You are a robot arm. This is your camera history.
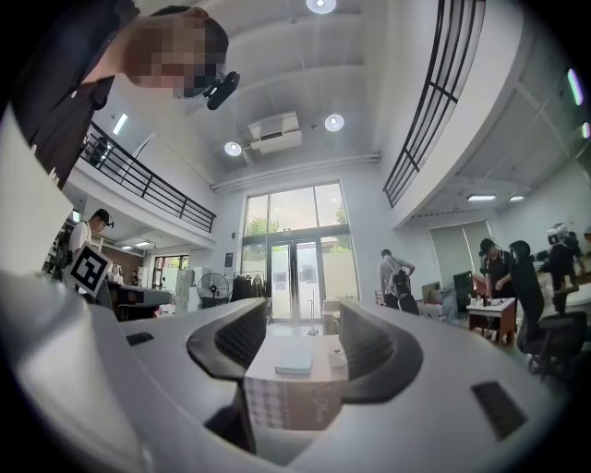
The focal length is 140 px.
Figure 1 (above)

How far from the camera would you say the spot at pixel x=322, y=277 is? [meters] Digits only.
3.68

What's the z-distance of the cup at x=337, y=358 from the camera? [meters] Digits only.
0.49

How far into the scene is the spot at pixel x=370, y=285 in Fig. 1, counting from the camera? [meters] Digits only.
3.10

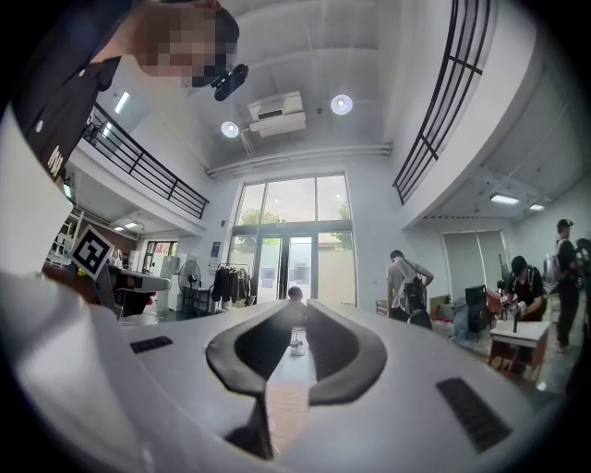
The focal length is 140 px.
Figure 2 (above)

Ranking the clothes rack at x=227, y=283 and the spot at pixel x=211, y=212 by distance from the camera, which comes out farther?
spot at pixel x=211, y=212

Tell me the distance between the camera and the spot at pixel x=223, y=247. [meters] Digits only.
3.66

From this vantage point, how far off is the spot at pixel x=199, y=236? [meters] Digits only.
3.99

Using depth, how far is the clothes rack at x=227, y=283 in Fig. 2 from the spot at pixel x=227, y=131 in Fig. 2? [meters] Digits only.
4.08

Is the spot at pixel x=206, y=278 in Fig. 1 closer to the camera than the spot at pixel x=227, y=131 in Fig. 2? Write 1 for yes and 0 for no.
0

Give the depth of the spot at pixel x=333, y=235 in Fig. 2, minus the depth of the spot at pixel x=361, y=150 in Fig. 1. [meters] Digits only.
-0.75

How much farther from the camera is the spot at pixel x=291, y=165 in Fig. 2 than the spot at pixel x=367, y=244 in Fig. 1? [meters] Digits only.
0.72

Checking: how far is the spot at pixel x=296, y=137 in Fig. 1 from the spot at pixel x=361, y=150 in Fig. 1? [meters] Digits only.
2.31

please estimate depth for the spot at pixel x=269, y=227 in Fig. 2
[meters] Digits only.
3.85

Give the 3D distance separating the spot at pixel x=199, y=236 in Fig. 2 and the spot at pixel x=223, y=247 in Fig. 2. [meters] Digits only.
1.17

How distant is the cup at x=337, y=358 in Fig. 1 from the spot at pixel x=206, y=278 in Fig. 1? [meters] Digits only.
4.65

